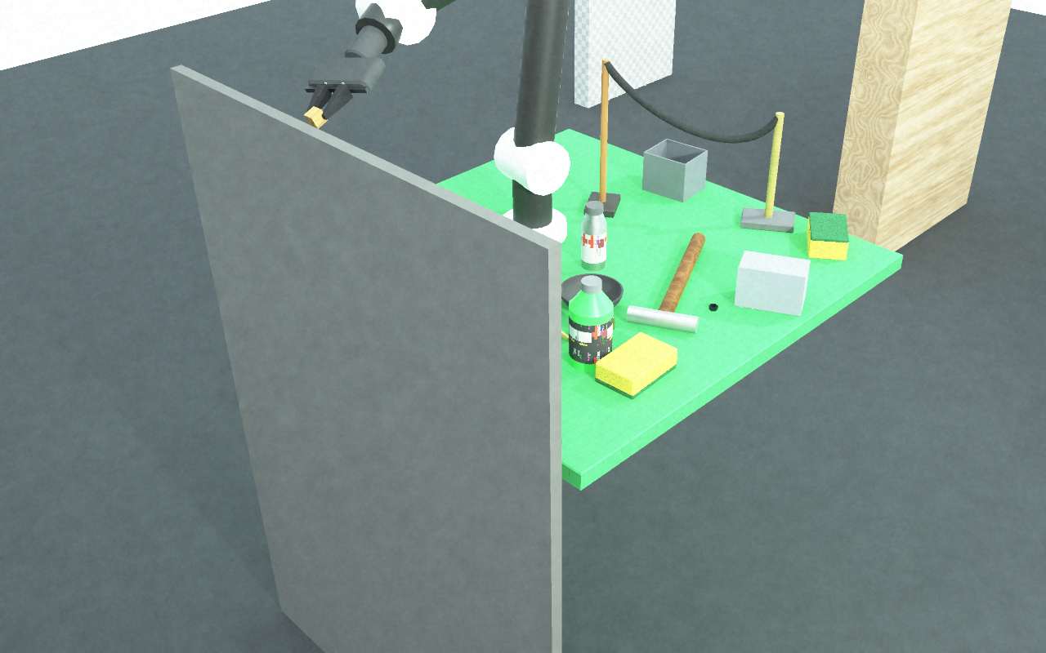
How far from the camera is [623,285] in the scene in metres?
1.823

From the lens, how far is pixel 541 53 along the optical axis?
1764 millimetres

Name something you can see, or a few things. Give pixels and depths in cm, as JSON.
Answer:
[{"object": "bin", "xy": [674, 170], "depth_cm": 205.0}]

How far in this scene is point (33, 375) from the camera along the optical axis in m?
3.101

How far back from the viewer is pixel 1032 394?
292.8cm

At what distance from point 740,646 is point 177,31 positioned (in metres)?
4.647

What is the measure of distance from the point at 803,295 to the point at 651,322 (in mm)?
246

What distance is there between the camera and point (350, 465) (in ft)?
5.857

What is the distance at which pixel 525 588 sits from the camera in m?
1.521

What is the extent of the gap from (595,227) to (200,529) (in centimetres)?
131.7

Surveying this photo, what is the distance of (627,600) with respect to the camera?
2.350 m

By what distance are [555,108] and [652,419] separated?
1.952 ft

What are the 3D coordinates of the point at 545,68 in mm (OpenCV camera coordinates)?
(37, -420, 1777)

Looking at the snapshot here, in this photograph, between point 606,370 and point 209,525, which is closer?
point 606,370

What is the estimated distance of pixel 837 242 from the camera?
6.104 ft

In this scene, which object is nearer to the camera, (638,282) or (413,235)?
(413,235)

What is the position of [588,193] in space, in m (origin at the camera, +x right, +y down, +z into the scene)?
(0.127, -0.257, 2.112)

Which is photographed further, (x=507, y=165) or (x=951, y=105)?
(x=951, y=105)
